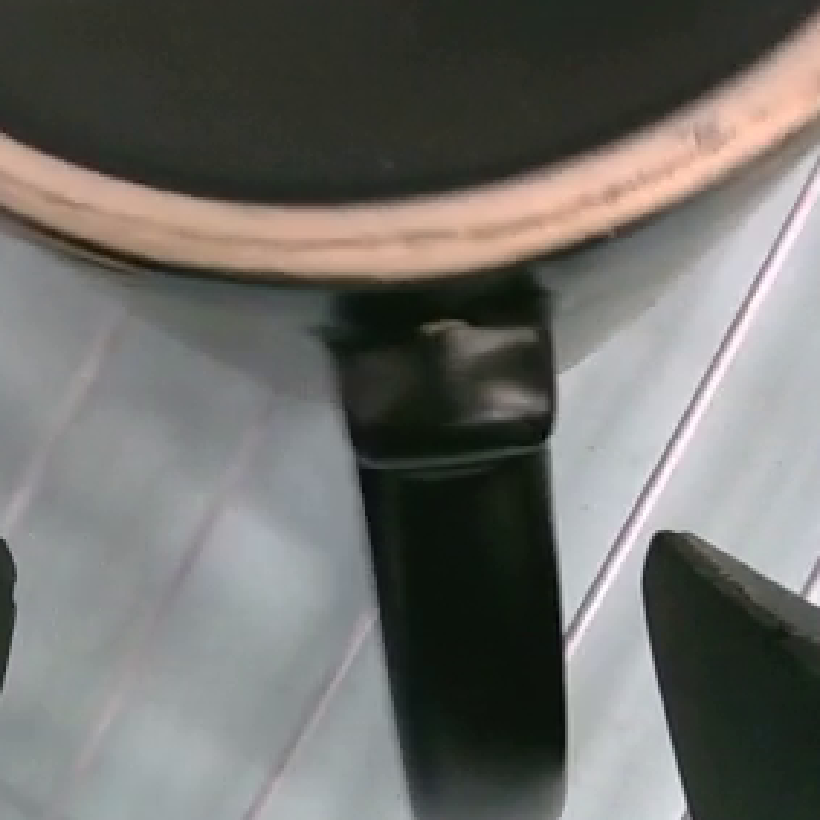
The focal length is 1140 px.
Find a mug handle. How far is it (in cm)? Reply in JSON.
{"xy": [462, 627], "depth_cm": 10.0}
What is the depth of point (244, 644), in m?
0.209
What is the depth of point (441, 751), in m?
0.107
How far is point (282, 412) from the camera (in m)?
0.208
